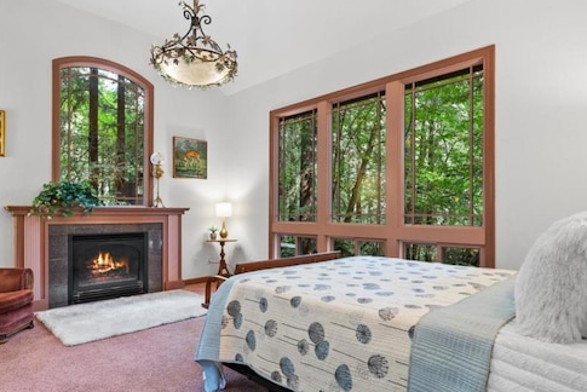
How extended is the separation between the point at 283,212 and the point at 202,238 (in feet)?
4.55

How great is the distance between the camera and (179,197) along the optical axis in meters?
5.32

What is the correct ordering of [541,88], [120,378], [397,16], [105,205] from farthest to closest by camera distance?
[105,205]
[397,16]
[541,88]
[120,378]

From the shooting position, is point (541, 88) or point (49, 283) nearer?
point (541, 88)

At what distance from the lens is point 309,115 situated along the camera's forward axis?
4997 mm

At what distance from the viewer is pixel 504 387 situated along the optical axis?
119 centimetres

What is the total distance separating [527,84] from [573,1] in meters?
0.63

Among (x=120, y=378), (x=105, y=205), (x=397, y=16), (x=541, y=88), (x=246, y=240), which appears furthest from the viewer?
(x=246, y=240)

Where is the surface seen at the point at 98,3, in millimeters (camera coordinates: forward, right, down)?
(4325, -2358, -2326)

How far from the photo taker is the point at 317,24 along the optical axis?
425 centimetres

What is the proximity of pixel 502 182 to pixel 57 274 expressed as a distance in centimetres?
468

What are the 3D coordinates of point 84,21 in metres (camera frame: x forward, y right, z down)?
(4.47, -2.63, -2.19)

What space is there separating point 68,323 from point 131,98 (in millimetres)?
3025

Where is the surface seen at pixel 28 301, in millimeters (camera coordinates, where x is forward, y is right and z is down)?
(3214, -2462, 984)

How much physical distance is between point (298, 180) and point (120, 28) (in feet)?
10.3

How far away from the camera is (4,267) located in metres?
3.61

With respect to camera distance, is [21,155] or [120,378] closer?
[120,378]

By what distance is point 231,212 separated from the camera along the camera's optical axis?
18.9 feet

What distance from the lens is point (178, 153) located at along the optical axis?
528 centimetres

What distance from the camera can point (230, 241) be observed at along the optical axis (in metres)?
5.53

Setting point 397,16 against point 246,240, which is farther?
point 246,240

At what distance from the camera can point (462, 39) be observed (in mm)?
3562

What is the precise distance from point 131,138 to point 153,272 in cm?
187
